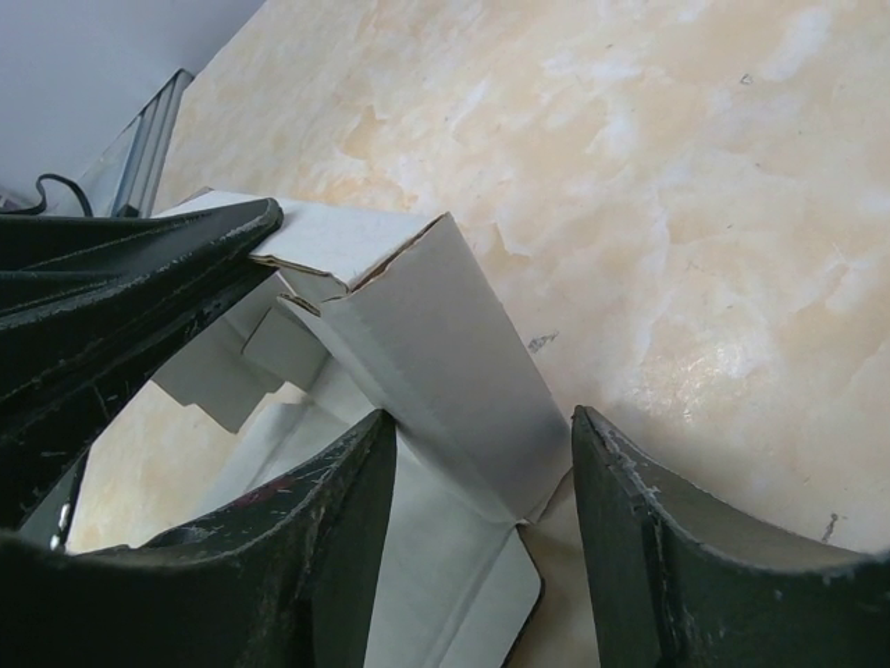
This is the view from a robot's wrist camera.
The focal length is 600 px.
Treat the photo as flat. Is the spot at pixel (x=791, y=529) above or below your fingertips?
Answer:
In the photo, the spot at pixel (x=791, y=529) is below the fingertips.
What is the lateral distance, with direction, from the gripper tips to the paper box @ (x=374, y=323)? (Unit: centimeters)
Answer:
Estimate: 1.9 centimeters to the left.
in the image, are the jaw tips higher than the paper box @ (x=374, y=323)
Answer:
No.
